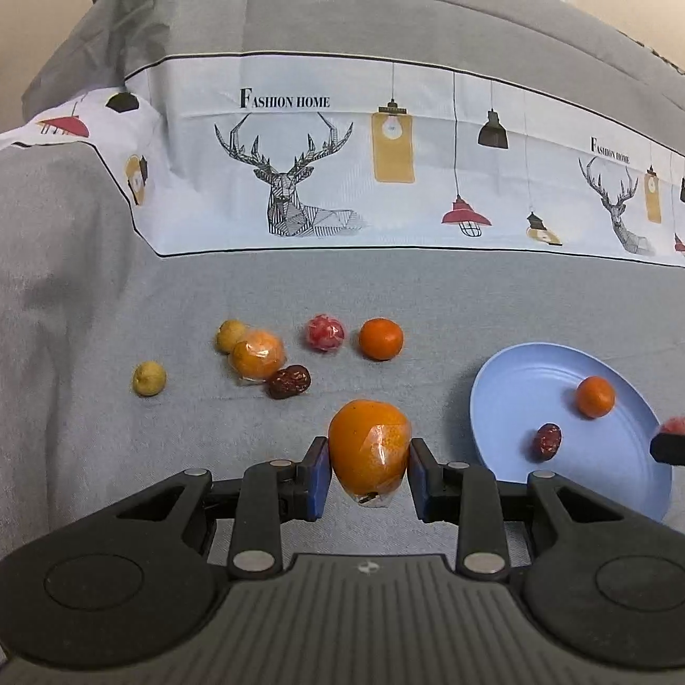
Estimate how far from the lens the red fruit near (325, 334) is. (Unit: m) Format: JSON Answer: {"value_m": 0.318}
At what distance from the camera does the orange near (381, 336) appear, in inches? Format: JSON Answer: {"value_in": 12.8}
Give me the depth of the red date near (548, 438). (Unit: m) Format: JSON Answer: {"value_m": 0.271}
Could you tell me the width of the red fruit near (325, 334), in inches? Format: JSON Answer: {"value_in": 1.3}
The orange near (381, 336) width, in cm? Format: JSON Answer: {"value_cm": 3.7}
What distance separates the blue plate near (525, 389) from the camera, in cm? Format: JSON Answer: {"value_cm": 32.5}
